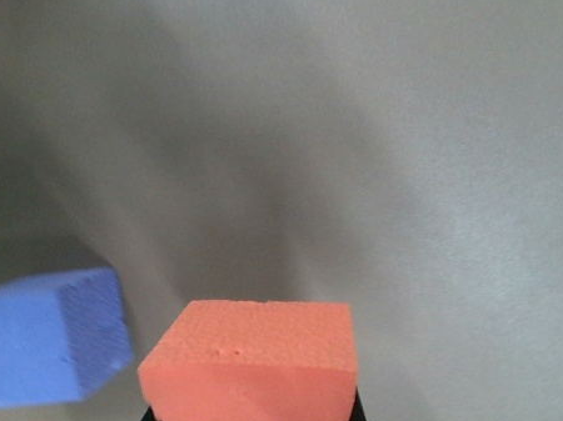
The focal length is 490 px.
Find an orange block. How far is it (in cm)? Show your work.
Pixel: (250, 382)
Edge pixels: (155, 413), (349, 413)
Apparent size = 349 − 155 = 194 px
True size ≈ 5.2 cm
Depth = focal length × true size ÷ apparent size = 490 × 5.2 ÷ 194 = 13.1 cm
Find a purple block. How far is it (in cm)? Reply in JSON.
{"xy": [44, 337], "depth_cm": 23.8}
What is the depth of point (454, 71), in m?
0.248
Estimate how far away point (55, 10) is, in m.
0.276
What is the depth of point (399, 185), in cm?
25.9
